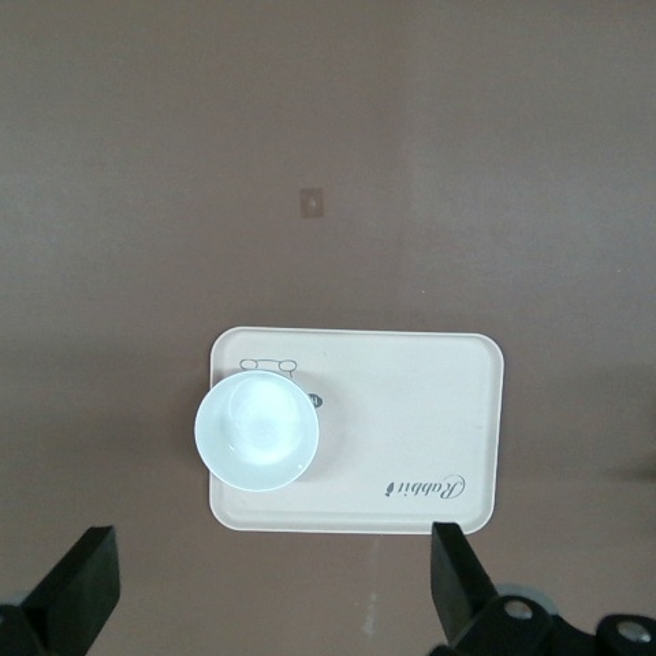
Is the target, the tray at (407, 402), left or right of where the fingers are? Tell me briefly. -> Should be right.
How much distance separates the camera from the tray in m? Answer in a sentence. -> The tray sits about 0.565 m away.
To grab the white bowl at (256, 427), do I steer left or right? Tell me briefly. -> Left, that's it.
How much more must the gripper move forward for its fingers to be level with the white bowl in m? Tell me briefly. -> Approx. 0.382 m.
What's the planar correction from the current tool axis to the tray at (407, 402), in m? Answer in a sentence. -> You'd move 0.113 m right and 0.046 m down.
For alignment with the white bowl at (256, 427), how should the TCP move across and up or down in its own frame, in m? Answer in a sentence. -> It's 0.047 m left and 0.068 m down.
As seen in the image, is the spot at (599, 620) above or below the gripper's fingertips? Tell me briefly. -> The spot at (599, 620) appears below the gripper's fingertips in the image.
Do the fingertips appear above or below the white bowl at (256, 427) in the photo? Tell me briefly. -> In the photo, the fingertips are below the white bowl at (256, 427).
